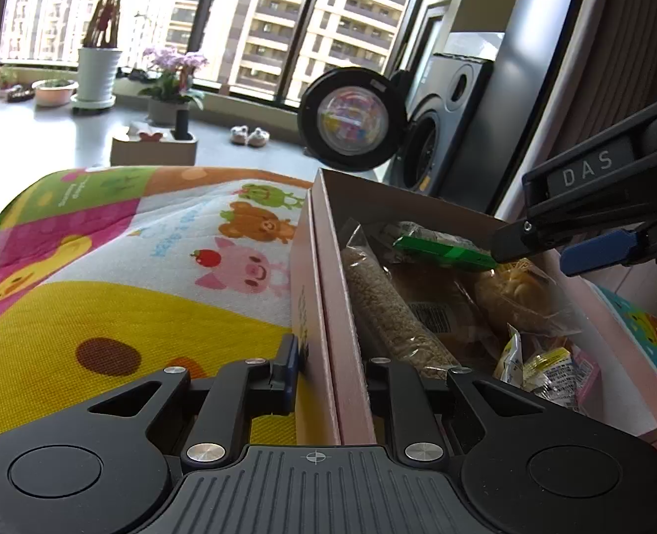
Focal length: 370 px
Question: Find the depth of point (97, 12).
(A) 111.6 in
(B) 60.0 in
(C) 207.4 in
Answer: (B)

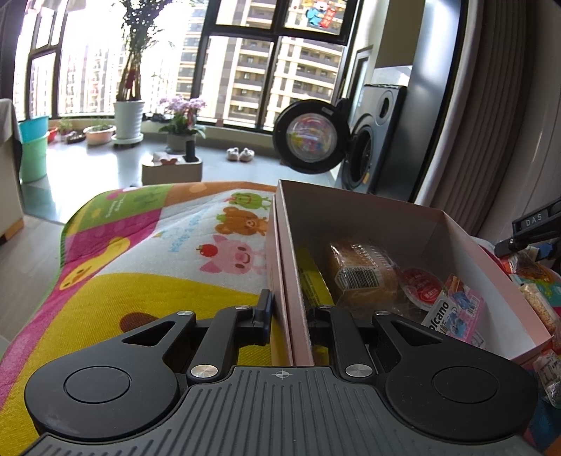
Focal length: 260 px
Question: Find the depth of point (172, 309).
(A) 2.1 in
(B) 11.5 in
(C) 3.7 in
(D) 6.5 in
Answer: (D)

